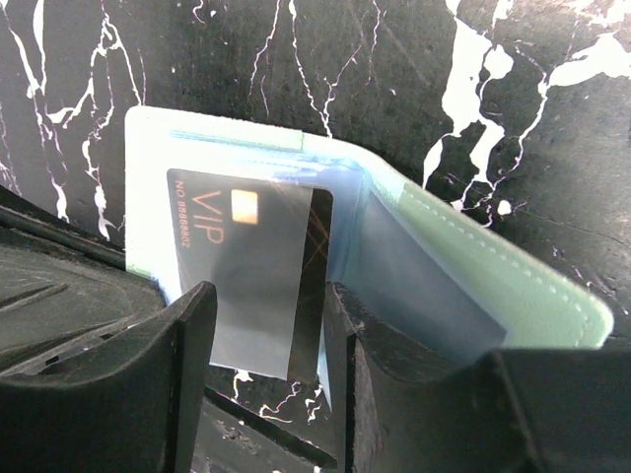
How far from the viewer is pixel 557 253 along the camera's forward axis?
137 mm

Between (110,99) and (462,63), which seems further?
(110,99)

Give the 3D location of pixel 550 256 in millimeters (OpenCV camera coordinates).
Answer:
(74, 6, 138)

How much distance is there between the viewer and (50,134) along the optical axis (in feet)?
0.71

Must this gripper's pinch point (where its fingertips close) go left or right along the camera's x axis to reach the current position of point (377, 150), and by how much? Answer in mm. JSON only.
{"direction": "right", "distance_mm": 38}

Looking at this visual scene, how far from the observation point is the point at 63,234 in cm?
15.0

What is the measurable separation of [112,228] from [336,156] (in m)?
0.15

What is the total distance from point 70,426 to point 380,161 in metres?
0.11

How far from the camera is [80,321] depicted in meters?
0.15

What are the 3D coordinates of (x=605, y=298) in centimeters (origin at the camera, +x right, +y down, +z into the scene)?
(8.9, 1.9, 13.6)

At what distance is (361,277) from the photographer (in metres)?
0.14

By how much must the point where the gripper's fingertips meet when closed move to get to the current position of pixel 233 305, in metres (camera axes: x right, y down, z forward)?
(-0.014, 0.007, 0.008)

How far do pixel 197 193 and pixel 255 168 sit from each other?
0.075ft

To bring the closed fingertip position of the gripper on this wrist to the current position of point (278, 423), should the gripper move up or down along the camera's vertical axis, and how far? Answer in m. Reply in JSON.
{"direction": "down", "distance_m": 0.078}

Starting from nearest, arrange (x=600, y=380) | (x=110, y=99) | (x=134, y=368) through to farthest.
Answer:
1. (x=600, y=380)
2. (x=134, y=368)
3. (x=110, y=99)

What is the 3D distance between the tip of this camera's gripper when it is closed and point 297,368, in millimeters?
37

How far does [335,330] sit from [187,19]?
12.9 centimetres

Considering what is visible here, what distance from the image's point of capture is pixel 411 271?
12.7 cm

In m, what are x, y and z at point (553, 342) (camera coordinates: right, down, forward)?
(0.057, 0.025, 0.105)

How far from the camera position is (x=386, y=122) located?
14.5cm

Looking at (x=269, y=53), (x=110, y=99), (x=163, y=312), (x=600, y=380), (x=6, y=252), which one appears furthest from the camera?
(x=110, y=99)

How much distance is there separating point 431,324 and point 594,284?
0.178 feet

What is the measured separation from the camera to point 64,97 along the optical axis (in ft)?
0.67

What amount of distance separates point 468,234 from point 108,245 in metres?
0.13

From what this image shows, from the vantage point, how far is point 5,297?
0.14 meters

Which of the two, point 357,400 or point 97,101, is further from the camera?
point 97,101

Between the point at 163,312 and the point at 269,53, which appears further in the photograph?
the point at 269,53
